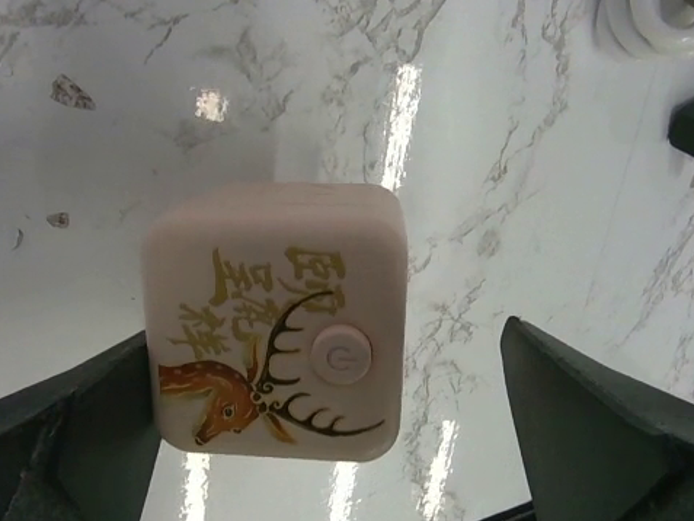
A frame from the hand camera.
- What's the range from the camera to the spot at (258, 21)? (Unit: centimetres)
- 16.2 centimetres
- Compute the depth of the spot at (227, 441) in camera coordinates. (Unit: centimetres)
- 12.3 centimetres
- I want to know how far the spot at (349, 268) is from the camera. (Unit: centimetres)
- 11.2 centimetres
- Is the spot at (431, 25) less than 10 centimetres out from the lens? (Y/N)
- N
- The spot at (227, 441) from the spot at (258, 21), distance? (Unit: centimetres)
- 11.4 centimetres
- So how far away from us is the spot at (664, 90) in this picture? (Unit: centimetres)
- 26.3 centimetres
